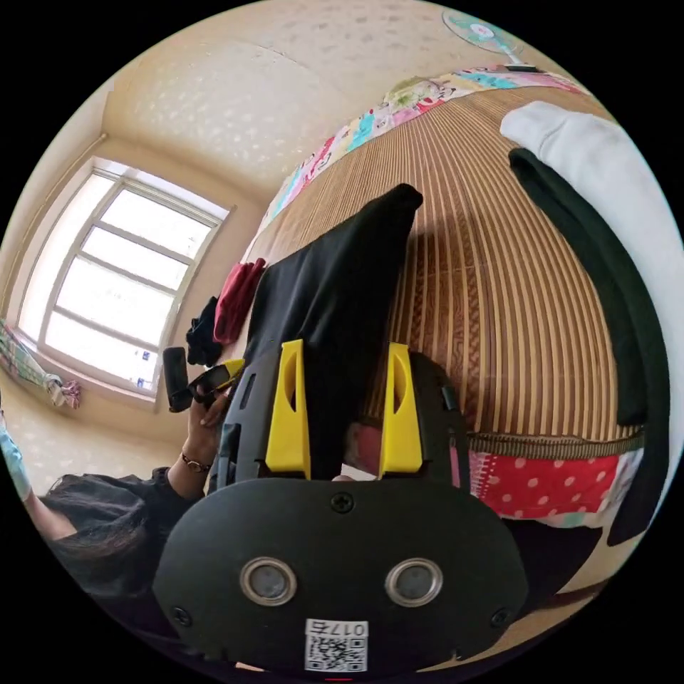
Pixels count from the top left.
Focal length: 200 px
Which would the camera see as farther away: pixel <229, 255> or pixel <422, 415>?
pixel <229, 255>
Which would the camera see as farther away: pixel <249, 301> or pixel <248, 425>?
pixel <249, 301>
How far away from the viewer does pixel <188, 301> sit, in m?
1.21 m
